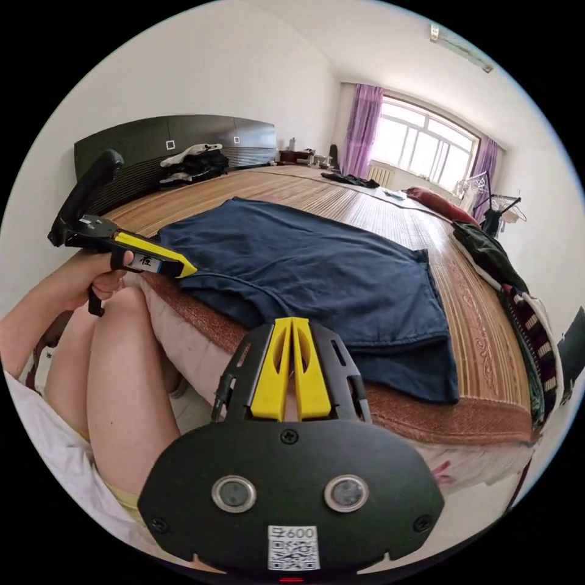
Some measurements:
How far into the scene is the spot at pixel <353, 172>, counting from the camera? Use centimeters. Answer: 308.3 centimeters
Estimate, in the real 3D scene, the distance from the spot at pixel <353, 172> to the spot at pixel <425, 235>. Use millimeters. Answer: 3739 millimeters
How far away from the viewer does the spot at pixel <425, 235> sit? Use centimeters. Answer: 52.1 centimeters
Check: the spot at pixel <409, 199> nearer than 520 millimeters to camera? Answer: no
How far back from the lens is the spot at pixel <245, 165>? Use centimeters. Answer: 151.4 centimeters
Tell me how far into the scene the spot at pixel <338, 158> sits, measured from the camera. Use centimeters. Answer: 307.9 centimeters
